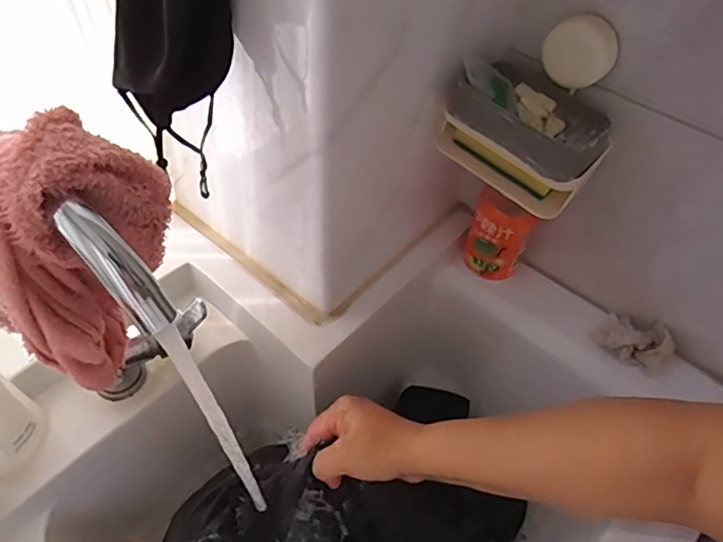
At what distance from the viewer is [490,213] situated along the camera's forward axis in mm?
549

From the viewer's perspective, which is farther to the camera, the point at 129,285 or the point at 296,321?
the point at 296,321

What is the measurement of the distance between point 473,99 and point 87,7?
0.326m

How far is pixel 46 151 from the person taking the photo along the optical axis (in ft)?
0.854

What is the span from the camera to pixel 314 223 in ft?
1.509

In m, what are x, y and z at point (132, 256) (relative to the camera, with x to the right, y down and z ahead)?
(-0.120, -0.008, 0.283)

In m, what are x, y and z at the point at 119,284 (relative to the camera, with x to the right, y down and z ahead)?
(-0.125, 0.007, 0.279)

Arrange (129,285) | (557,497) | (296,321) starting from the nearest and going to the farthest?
(129,285) < (557,497) < (296,321)

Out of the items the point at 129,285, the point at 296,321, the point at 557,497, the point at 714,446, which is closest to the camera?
the point at 129,285

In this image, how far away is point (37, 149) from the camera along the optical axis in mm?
260

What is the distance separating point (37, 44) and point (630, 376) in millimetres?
622

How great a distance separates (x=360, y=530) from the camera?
0.459m

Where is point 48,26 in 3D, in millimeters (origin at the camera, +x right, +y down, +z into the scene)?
(-257, -201, 438)

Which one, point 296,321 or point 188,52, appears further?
point 296,321

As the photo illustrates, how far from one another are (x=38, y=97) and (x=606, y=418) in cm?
52.7

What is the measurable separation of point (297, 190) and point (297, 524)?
26.5cm

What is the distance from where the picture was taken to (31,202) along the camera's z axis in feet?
0.845

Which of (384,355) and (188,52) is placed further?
(384,355)

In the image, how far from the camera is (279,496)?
435mm

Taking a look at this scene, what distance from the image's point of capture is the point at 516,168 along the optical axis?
459mm

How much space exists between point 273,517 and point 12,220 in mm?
290

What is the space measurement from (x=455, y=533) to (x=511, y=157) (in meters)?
0.311

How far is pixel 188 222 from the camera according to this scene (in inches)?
24.63
